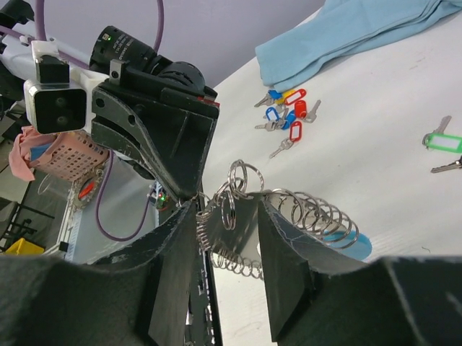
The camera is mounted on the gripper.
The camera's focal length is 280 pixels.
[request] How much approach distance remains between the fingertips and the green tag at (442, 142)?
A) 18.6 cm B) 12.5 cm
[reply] A) 18.6 cm
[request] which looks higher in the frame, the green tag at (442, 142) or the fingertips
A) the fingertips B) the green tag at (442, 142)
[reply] B) the green tag at (442, 142)
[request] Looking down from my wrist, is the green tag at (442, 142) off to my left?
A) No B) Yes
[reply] A) No
